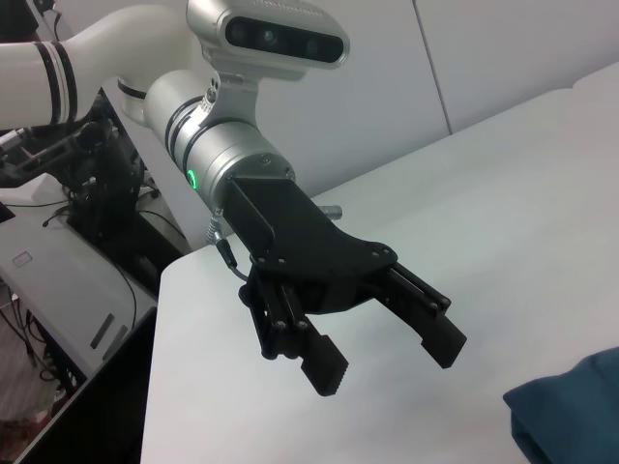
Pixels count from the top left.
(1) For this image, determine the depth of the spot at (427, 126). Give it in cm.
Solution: 79.7
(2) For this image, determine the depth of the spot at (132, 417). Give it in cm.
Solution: 66.6
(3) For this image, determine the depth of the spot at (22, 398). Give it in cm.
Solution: 231.5
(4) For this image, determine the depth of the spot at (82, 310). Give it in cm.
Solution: 199.2
